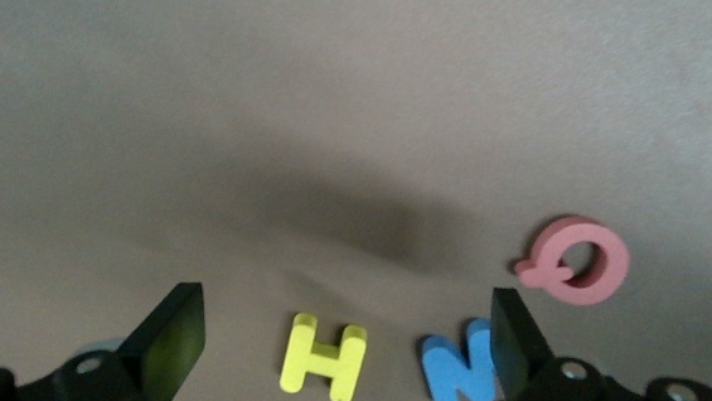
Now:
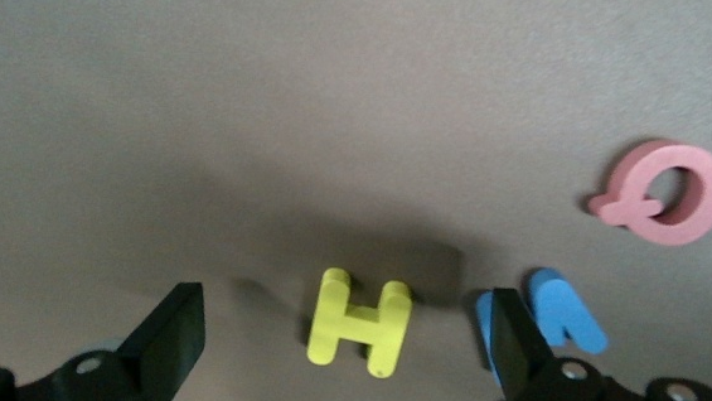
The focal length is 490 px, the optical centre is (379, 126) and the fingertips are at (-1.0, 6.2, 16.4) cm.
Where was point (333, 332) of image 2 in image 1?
[301, 366]
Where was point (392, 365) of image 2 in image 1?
[350, 394]
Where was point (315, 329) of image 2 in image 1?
[287, 363]
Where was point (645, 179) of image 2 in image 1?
[561, 250]
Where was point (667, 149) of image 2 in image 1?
[577, 227]
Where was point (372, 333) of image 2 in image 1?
[333, 368]
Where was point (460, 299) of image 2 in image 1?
[409, 341]
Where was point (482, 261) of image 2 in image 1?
[426, 309]
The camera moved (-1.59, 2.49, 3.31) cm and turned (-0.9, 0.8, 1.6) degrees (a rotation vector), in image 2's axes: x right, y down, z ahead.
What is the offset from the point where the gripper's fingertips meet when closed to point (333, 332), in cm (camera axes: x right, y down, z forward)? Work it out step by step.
Match in image 1: (301, 366)
Lens distortion: small
Without the rotation = (301, 366) rotated by (0.9, -0.8, -1.6) degrees = (301, 359)
Parallax in x = 301 - 333 = -32 px
Pixels from centre = 301 - 379 = -78 px
Depth = (focal length · move right - pixels from centre · move ahead) / parallax = (490 · (-1.59) - (-78) · 3.31) / (-32) = (-779.1 - (-258.18)) / (-32) = -520.92 / (-32) = 16.3 cm
Right of the camera = (x - centre x) · depth / focal length = (333 - 379) · 16.3 / 490 = -1.5 cm
Down from the camera = (y - centre y) · depth / focal length = (332 - 126) · 16.3 / 490 = 6.9 cm
From the fingertips = (right, down, depth) - fingertips = (-1.5, 6.9, 16.3) - (-1.0, 6.2, 16.4) = (-0.5, 0.7, -0.1) cm
Is that point where the fingertips would close? yes
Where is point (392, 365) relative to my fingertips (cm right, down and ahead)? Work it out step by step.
Match in image 1: (350, 394)
Lens distortion: small
Without the rotation = (350, 394) rotated by (0.9, -0.8, -1.6) degrees = (351, 385)
Parallax in x = 351 - 392 = -41 px
Pixels from centre = 351 - 379 = -28 px
Depth = (focal length · move right - pixels from centre · move ahead) / parallax = (490 · (-1.59) - (-28) · 3.31) / (-41) = (-779.1 - (-92.68)) / (-41) = -686.42 / (-41) = 16.7 cm
Right of the camera = (x - centre x) · depth / focal length = (392 - 379) · 16.7 / 490 = 0.4 cm
Down from the camera = (y - centre y) · depth / focal length = (365 - 126) · 16.7 / 490 = 8.1 cm
From the fingertips = (right, down, depth) - fingertips = (0.4, 8.1, 16.7) - (-1.0, 6.2, 16.4) = (1.4, 1.9, 0.3) cm
Is that point where the fingertips would close? no
